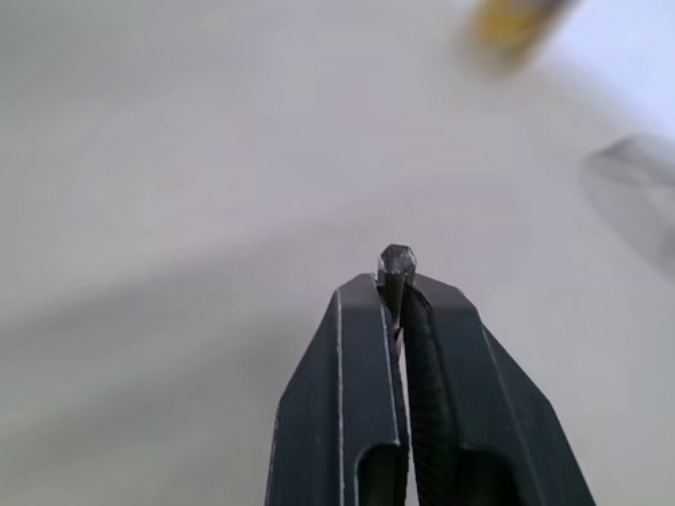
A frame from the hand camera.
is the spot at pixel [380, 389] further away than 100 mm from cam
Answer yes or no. no
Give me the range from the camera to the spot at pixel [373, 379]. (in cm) 6.6 cm
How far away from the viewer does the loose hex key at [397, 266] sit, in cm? 9.2 cm
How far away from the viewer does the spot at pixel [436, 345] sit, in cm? 7.2 cm
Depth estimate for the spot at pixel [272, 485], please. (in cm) 5.7 cm
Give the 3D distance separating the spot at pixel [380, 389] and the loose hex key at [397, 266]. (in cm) 3.1 cm
